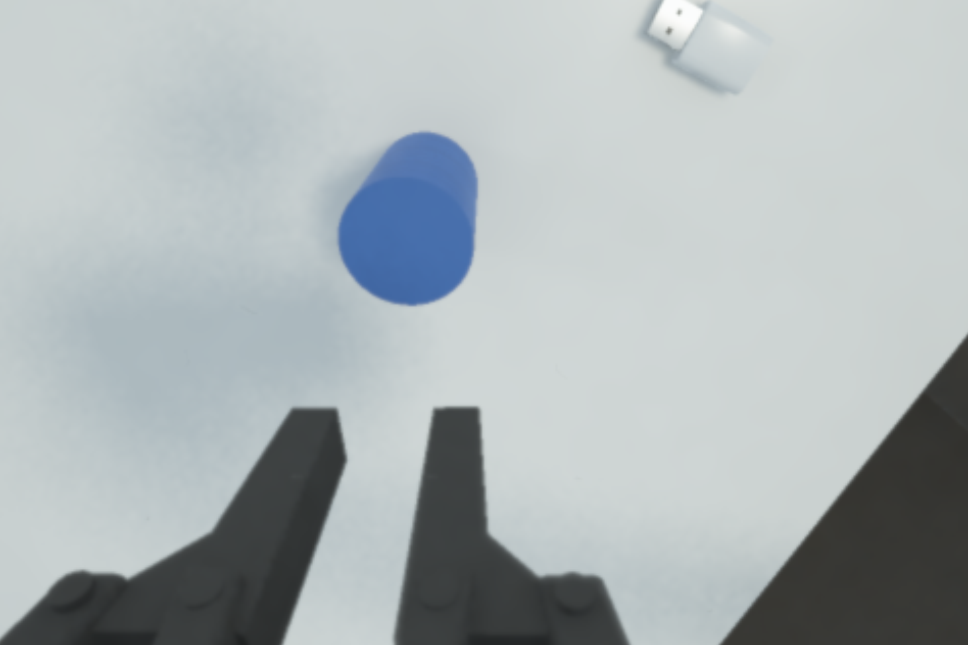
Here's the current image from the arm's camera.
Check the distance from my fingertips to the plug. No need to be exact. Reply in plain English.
150 mm away.

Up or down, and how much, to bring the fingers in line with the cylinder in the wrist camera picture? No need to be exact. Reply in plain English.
Moving 19 mm up aligns it.

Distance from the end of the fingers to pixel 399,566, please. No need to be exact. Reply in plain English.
Close to 229 mm.

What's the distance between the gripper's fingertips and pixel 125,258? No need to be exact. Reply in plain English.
Roughly 169 mm.

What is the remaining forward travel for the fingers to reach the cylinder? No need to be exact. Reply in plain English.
61 mm ahead.

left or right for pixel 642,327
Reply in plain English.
My answer: right.

